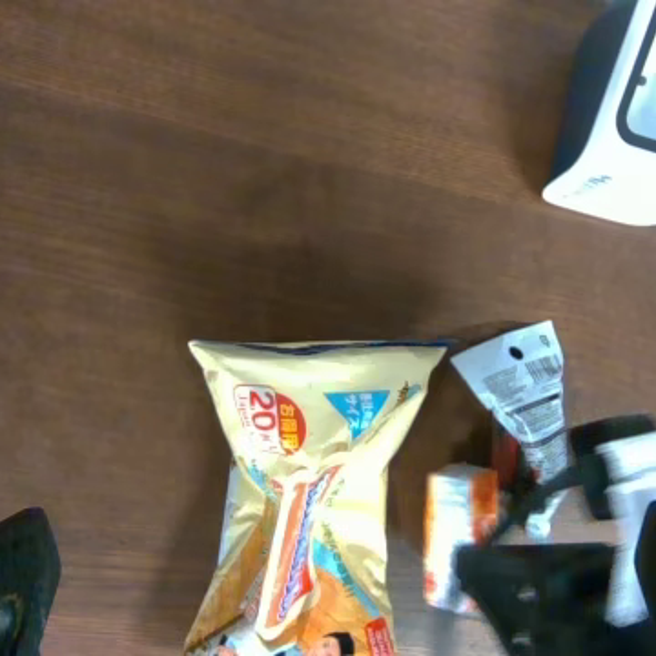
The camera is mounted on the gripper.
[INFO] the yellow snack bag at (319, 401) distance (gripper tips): 7.5 in
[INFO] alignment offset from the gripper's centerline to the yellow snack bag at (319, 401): left 0.6 in, down 3.3 in
